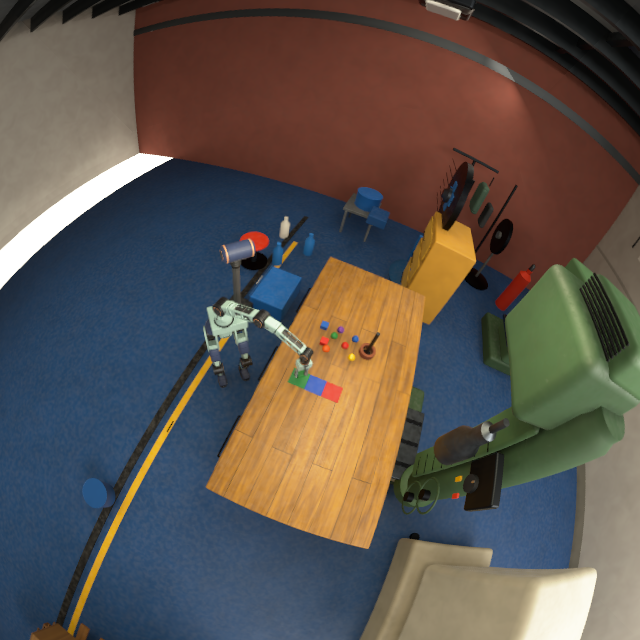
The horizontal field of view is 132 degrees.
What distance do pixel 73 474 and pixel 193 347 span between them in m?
2.010

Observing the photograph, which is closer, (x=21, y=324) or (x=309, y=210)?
(x=21, y=324)

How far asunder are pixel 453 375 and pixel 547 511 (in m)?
2.533

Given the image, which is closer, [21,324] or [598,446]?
[598,446]

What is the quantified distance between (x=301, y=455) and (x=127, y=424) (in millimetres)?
1894

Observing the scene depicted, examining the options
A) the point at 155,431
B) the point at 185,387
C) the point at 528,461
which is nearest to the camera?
the point at 528,461

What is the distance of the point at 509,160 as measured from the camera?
3525mm

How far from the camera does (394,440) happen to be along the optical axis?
5.948ft

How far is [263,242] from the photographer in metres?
3.530

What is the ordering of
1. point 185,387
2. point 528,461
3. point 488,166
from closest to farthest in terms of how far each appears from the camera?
point 528,461 → point 185,387 → point 488,166

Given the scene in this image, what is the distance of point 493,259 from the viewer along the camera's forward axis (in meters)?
5.048

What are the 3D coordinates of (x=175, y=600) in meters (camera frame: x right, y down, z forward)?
(-1.258, 2.441, 1.284)

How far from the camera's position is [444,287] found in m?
3.200

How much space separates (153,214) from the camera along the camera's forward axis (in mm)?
4179

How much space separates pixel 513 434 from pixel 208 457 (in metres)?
2.412

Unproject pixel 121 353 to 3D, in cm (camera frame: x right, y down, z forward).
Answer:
(-227.1, 38.3, 260.9)

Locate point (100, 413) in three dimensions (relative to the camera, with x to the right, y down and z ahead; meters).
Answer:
(-2.289, 0.975, 2.155)

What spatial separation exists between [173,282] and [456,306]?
4.252 m

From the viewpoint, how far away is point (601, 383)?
59.8 cm

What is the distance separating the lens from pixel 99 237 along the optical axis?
3.620 m

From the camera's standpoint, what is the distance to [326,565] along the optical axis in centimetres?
179.5

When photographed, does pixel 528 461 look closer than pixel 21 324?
Yes

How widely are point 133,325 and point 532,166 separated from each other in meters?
6.658
